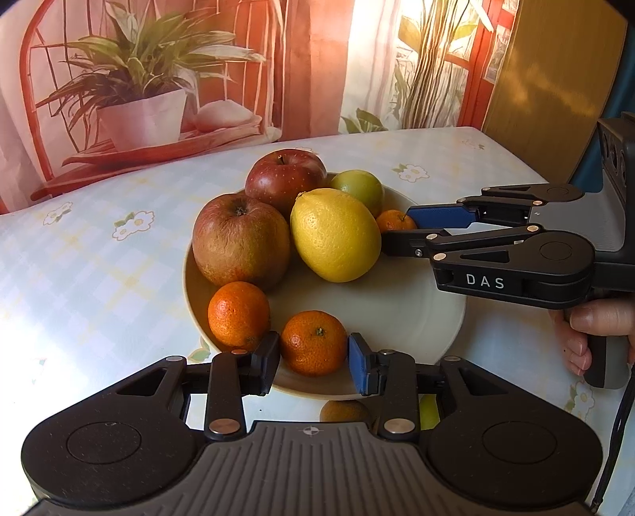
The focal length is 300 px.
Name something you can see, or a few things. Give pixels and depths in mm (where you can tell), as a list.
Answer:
- mandarin (314, 343): 142 mm
- greenish lime (358, 189)
- yellow lemon (335, 234): 171 mm
- desk (99, 258): 216 mm
- darker red apple (286, 183): 197 mm
- brownish apple (240, 240): 163 mm

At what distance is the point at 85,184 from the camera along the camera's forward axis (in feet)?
1.23

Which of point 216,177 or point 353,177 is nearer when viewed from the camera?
point 353,177

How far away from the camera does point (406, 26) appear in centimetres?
36.0

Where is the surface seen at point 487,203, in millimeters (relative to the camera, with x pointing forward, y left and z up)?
(182, -126, 46)

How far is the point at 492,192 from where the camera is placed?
191 millimetres

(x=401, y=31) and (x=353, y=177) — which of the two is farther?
(x=401, y=31)

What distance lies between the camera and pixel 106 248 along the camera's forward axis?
8.82 inches

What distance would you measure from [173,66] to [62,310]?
1.099 ft

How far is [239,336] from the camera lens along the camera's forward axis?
0.15m

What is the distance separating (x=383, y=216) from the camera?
22.1 centimetres

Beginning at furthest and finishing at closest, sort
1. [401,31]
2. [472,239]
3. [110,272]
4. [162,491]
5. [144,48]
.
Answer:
[401,31] > [144,48] > [110,272] > [472,239] > [162,491]

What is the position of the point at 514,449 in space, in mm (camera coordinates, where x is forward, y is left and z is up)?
(43, -43, -39)

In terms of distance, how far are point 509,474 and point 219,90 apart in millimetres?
471

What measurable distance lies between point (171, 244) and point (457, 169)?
1.139 ft

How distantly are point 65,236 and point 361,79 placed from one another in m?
0.49

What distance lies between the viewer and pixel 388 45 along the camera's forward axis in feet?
1.27

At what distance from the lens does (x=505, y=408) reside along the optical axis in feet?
0.18
